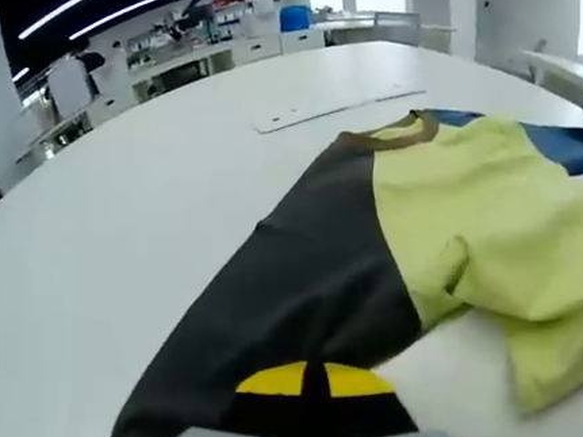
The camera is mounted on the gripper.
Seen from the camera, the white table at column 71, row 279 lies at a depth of 9 in.
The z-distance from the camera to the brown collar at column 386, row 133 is 12 in.
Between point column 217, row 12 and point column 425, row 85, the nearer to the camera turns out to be point column 425, row 85.
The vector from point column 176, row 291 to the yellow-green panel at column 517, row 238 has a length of 9 in.
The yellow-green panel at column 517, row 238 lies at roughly 5 in from the camera.
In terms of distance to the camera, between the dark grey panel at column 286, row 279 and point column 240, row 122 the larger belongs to point column 240, row 122.
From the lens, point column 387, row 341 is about 5 in away.
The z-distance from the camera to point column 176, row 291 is 7 in.
